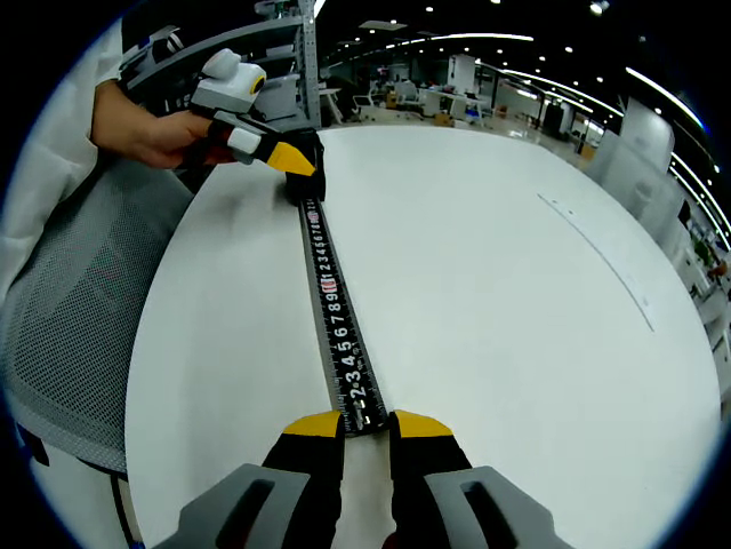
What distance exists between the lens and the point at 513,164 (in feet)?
1.216

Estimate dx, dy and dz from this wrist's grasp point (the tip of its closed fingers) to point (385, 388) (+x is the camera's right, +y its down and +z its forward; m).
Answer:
(0.005, -0.004, 0.007)

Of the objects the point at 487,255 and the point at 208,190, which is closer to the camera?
the point at 487,255

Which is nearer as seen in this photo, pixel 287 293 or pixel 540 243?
pixel 287 293

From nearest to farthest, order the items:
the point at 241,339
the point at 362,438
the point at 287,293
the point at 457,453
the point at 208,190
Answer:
the point at 457,453 → the point at 362,438 → the point at 241,339 → the point at 287,293 → the point at 208,190

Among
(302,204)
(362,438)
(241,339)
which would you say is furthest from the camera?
(302,204)

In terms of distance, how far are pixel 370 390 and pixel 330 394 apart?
0.027m

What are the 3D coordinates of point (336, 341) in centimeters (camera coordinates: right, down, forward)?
(-2.0, 3.2, 14.4)

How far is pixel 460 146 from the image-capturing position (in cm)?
42.8

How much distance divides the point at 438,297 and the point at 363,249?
0.248 feet

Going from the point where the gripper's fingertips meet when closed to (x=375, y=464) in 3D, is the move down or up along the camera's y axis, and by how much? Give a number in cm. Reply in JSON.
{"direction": "down", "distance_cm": 3.2}

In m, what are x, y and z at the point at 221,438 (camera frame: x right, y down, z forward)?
(-0.091, 0.092, 0.107)

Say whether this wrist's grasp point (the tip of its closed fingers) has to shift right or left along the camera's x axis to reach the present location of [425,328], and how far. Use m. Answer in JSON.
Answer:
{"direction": "right", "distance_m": 0.033}

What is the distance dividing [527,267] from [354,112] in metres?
4.576

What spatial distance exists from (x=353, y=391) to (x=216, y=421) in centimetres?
9.3

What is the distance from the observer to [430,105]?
3.427 metres

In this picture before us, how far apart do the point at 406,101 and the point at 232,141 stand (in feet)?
16.860

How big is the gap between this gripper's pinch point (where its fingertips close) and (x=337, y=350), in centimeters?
3.7

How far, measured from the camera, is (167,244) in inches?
10.18

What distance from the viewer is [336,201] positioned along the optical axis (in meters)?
0.271

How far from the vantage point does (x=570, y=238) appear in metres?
0.226

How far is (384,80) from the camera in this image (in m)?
3.612

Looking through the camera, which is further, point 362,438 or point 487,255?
point 487,255

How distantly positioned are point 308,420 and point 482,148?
0.576 metres

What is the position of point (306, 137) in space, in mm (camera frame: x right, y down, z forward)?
(-73, -176, 236)

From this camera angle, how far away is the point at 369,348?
0.489ft

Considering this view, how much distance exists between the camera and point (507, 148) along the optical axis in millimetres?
458
